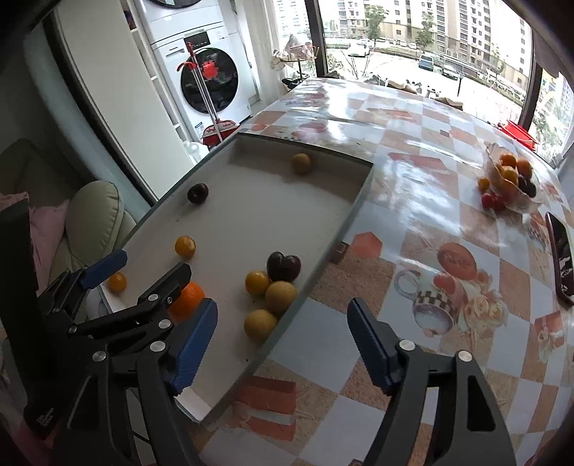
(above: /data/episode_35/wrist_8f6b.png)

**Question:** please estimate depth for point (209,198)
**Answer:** 27.0 centimetres.

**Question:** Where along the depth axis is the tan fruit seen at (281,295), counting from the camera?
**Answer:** 16.3 centimetres.

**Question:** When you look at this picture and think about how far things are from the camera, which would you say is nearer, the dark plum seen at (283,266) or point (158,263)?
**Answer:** The dark plum seen at (283,266).

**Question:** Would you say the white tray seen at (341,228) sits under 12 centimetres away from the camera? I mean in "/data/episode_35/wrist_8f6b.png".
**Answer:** No.

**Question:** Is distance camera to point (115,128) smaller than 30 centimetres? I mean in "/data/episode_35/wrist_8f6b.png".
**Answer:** No.

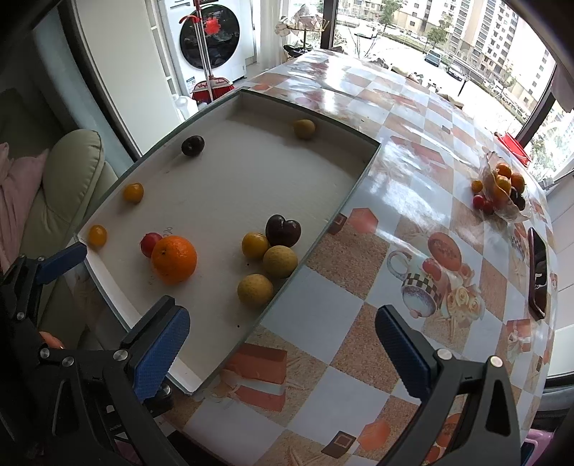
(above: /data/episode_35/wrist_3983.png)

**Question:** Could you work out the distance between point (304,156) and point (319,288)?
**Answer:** 14.7 centimetres.

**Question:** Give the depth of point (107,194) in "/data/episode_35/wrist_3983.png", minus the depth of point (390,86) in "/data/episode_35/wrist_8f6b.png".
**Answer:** -97.7 centimetres.

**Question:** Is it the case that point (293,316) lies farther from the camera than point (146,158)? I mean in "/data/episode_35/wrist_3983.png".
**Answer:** No.

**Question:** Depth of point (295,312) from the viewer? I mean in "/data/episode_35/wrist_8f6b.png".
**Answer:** 16.7 centimetres.

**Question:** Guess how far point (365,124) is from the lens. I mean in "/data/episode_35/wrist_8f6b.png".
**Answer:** 32.2 centimetres.

